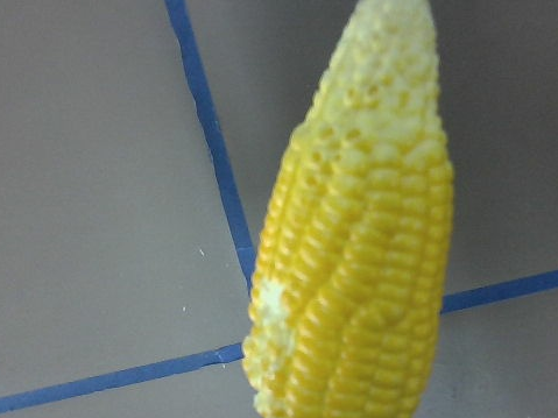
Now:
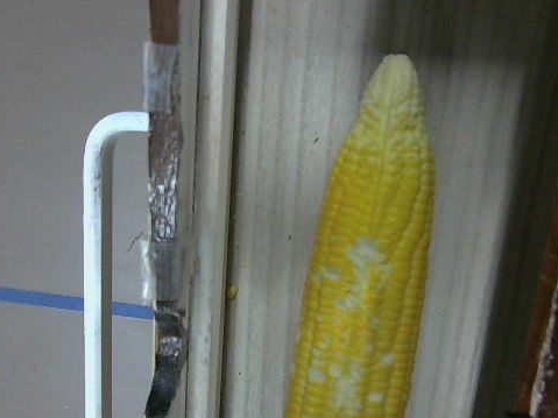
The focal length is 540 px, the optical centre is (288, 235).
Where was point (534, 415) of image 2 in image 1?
on the gripper
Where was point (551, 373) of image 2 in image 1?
out of view
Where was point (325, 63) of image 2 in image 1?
out of view
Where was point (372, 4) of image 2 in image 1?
out of view
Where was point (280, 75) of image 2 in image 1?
out of view
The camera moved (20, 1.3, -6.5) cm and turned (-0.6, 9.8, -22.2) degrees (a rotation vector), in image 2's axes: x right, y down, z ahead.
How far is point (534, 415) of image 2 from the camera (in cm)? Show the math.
Match in image 1: it moves with the camera, so can't triangulate
Depth by eye ≈ 16.8 cm
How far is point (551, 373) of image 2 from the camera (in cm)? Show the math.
Match in image 1: out of view, so can't triangulate
Depth by eye ≈ 16.5 cm
